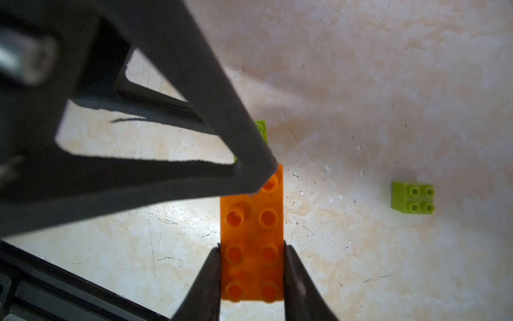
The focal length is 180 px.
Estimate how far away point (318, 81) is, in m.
0.217
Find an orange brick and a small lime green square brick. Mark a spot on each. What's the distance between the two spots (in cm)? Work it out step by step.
Orange brick: at (252, 214), depth ≈ 9.0 cm
Small lime green square brick: at (412, 195), depth ≈ 19.4 cm
Difference across the image ≈ 17.5 cm
Depth difference = 19.4 − 9.0 = 10.4 cm
Straight-line distance = √(difference across the image² + depth difference²) = √(17.5² + 10.4²) = 20.4 cm
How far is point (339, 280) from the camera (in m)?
0.217
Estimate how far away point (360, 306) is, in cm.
21.7
